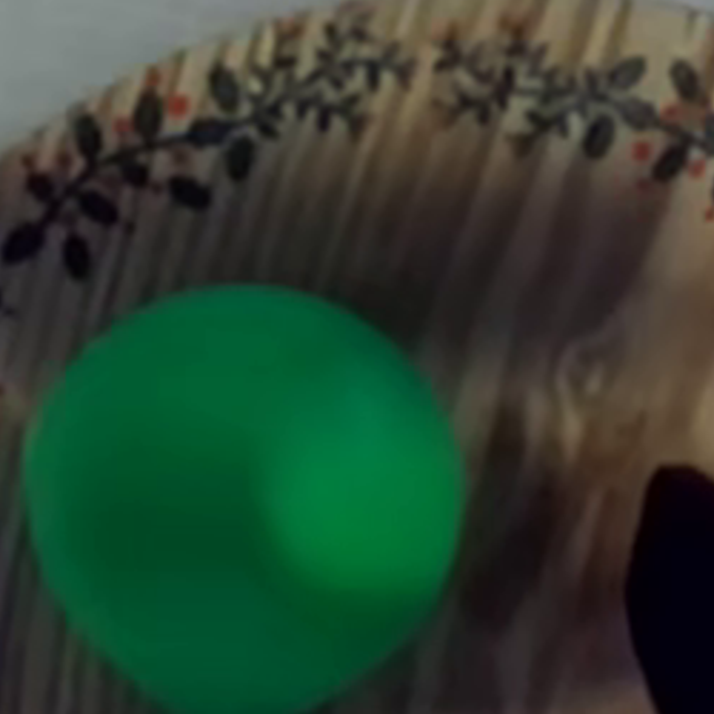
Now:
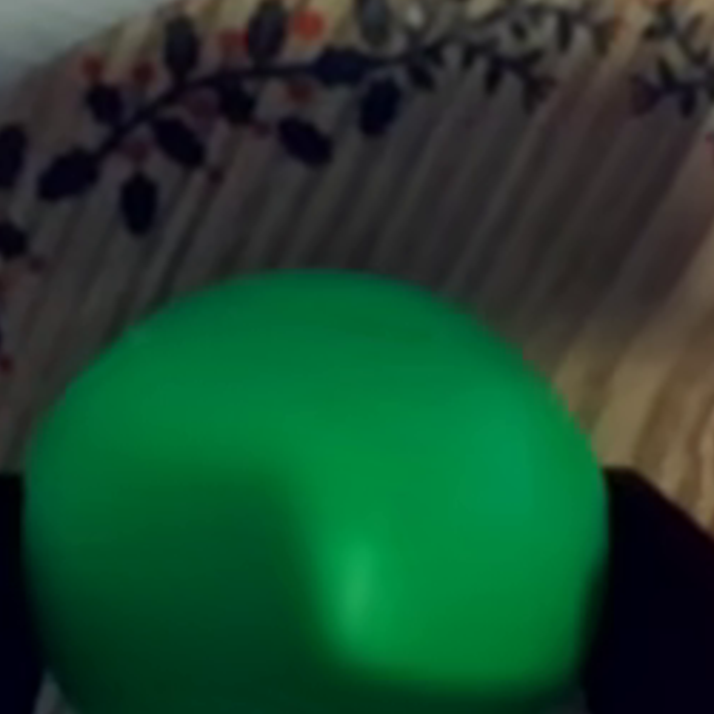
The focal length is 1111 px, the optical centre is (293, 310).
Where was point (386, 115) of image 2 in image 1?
[247, 163]
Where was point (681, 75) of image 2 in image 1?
[473, 93]
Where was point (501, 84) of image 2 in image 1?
[330, 125]
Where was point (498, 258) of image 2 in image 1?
[351, 259]
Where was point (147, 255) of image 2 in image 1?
[88, 294]
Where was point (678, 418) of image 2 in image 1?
[532, 364]
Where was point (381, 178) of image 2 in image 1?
[249, 212]
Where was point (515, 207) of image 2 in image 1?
[357, 217]
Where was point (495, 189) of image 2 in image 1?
[339, 207]
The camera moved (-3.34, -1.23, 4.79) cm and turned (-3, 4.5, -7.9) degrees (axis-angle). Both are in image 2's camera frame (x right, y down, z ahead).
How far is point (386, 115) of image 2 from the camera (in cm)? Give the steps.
Same point in image 1: (247, 163)
Lens distortion: small
Corrected for the turn = (247, 163) rotated by (3, -4.5, 7.9) degrees = (184, 91)
Parallax in x = 184 - 386 = -202 px
Pixels from centre = 184 - 293 = -109 px
Depth = (focal length * move right - pixels from centre * move ahead) / parallax = (1111 * (-3.34) - (-109) * 4.79) / (-202) = (-3710.74 - (-522.11)) / (-202) = -3188.63 / (-202) = 15.8 cm
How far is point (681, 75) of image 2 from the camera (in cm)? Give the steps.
Same point in image 1: (473, 93)
Lens distortion: too large to triangulate
Depth by eye: about 15.4 cm
